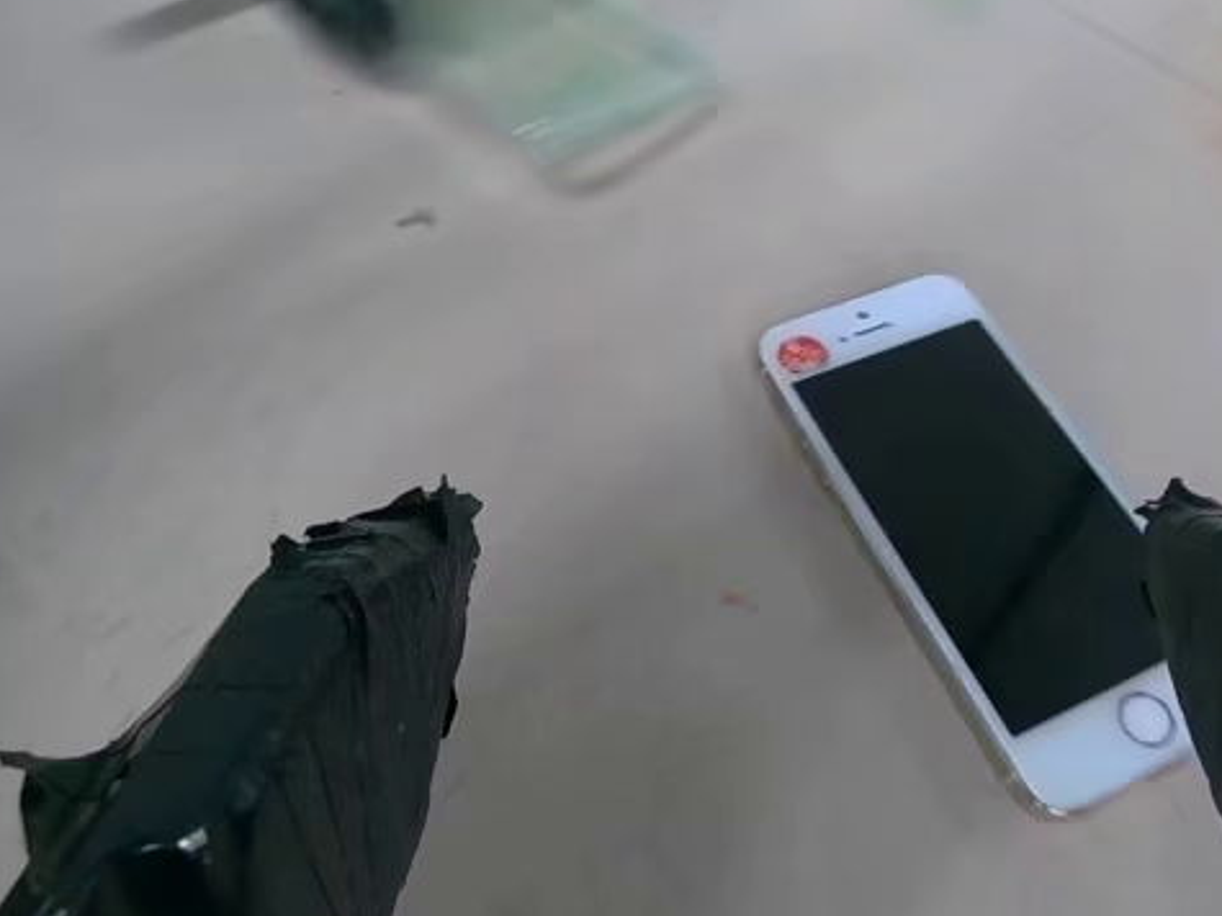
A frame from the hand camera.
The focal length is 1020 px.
The white smartphone at x=989, y=528 length (centimetres)? Tell me briefly.

11.7 centimeters end to end.

Camera-to-white smartphone at x=989, y=528 range (centimetres)? Answer in a sentence.

The depth is 20.4 centimeters.

